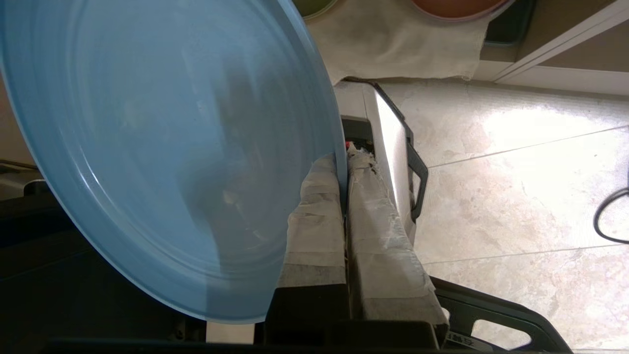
[request] How far is the blue plate at (162, 158) to the tiled floor at (516, 196)? Tell me briefly.
[reply] About 104.5 cm apart.
[request] Based on this photo, what's the distance between point (81, 187) and point (516, 122)? Tell me briefly.
[reply] It comes to 104.8 cm.
[request] how much behind the blue plate at (162, 158) is point (488, 231)
Tell me briefly.
[reply] It's 81.5 cm deeper.
[request] Work out how far the tiled floor at (516, 196) is from the camera's viewpoint. Tell me briefly.
[reply] Around 95.8 cm.
[request] Distance of point (586, 247) from the lens? Tell me briefly.
[reply] It's 91.9 cm away.
[request] If you measured from the camera, would point (81, 187) or point (516, 122) be closer? Tell me briefly.
[reply] That's point (81, 187).
[request] How far from the camera would you say point (157, 120) is? Tell me briefly.
[reply] The camera is 17.6 cm from point (157, 120).
